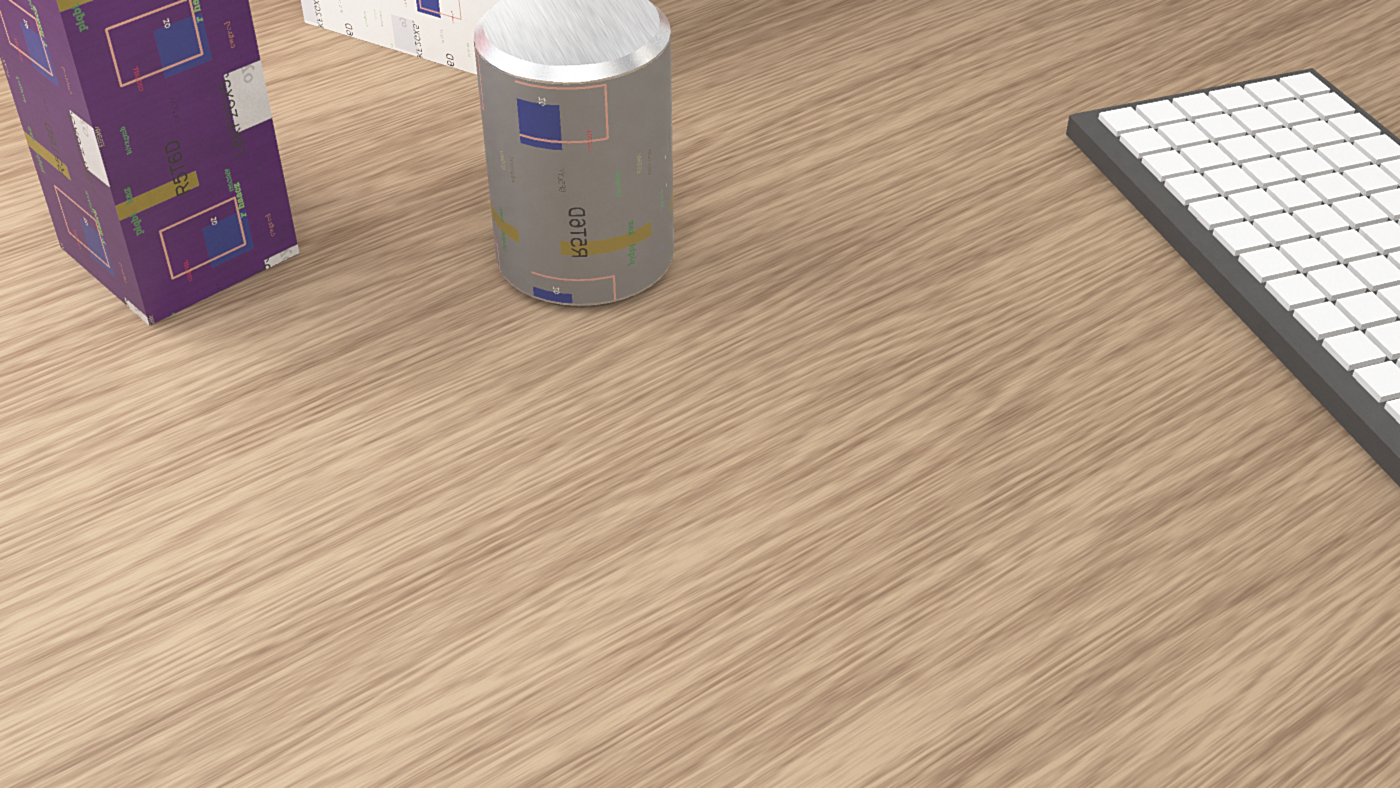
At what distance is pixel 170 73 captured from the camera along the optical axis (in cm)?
60.2

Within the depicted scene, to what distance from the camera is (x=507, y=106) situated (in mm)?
603

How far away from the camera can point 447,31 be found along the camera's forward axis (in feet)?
2.593

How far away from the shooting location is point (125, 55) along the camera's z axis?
0.585m

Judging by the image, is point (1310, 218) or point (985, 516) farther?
point (1310, 218)

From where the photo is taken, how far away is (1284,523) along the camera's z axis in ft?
1.862

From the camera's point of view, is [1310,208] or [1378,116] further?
[1378,116]

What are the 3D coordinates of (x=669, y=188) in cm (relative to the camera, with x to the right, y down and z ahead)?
(-1.2, -8.2, 65.1)

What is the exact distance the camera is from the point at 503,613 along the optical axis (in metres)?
0.537

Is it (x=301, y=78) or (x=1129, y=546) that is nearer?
(x=1129, y=546)

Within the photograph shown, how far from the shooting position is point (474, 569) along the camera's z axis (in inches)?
21.73

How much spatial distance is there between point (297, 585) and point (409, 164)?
0.255 m

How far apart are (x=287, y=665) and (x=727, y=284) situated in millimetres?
246

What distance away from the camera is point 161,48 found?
1.949ft

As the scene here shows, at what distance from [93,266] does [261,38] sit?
205mm

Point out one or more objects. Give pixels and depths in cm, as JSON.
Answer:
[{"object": "can", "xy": [578, 146], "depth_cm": 60.5}]

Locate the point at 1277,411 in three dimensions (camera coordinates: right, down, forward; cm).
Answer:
(21.6, 0.7, 61.2)

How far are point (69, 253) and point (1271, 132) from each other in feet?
1.717
